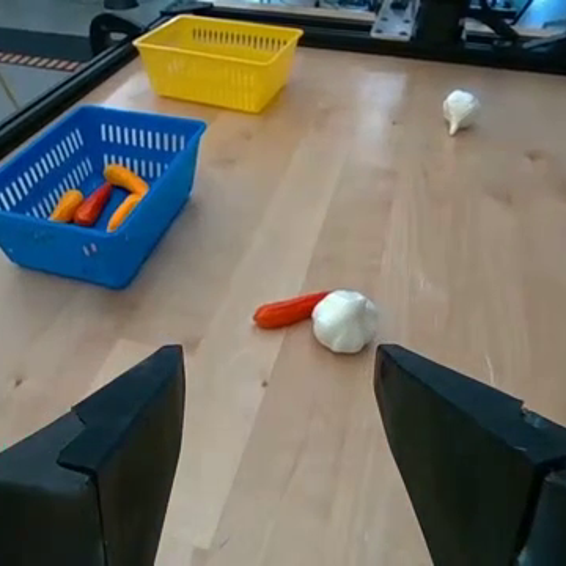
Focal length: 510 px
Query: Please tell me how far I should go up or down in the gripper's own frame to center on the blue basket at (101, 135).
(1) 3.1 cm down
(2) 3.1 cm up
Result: 2
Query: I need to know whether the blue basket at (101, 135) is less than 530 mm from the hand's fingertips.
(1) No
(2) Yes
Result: 2
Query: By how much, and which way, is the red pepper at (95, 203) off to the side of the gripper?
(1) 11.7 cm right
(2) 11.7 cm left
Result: 2
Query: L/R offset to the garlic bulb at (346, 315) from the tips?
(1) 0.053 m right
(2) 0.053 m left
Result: 1
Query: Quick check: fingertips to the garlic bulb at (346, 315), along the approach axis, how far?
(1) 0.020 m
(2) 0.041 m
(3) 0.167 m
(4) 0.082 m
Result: 3
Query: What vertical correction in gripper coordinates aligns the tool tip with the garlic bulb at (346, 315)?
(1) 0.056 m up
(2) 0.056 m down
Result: 2
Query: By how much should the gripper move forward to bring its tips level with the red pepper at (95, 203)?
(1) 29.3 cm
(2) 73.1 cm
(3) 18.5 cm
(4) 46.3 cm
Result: 1
